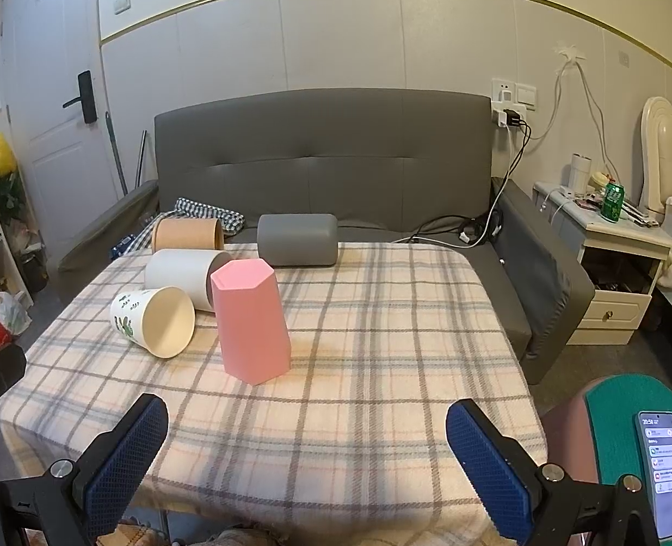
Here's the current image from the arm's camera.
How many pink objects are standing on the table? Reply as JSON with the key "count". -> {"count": 1}
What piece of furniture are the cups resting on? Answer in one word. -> Table
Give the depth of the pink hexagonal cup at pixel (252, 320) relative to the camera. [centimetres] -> 25.5
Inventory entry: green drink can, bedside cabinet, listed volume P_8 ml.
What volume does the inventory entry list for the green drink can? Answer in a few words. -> P_8 ml
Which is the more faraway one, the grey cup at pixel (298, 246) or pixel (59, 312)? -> pixel (59, 312)
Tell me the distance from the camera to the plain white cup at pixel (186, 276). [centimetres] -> 33.6
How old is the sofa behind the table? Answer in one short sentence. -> I can't tell the sofa's age from the photo.
